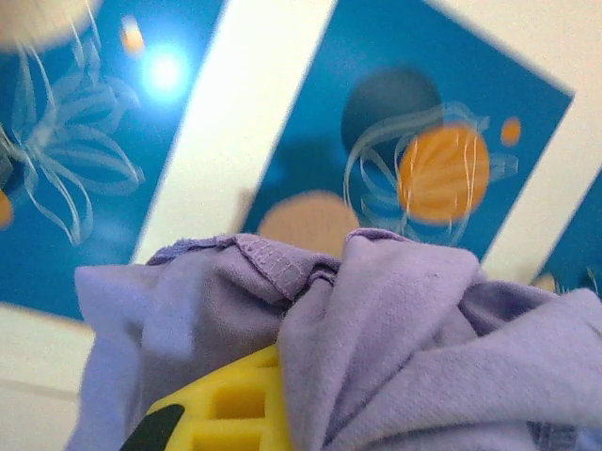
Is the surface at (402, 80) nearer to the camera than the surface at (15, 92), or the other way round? The nearer one is the surface at (15, 92).
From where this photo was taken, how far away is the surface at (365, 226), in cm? Maybe 57.9 cm.
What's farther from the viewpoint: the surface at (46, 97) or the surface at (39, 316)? The farther one is the surface at (39, 316).
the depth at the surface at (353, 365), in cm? The depth is 6.5 cm.
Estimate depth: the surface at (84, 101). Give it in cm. 45.1 cm from the camera.
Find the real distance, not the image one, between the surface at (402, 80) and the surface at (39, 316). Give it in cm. My estimate is 61.3 cm.
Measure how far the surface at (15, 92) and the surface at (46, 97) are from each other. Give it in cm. approx 3.2 cm
